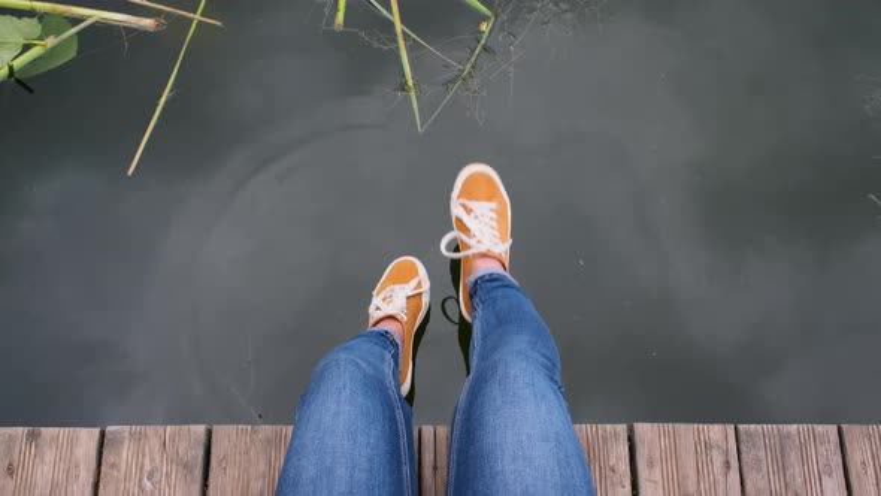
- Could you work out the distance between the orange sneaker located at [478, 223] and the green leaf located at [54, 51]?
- 0.76 m
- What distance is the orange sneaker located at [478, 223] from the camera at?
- 1.43 m
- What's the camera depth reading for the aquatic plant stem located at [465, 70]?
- 1.52 m
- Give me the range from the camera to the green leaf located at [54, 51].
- 1.48 m
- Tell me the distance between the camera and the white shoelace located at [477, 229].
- 1.43 m
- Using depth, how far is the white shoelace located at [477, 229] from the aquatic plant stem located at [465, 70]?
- 0.29 m
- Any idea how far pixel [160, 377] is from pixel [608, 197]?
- 0.79 m
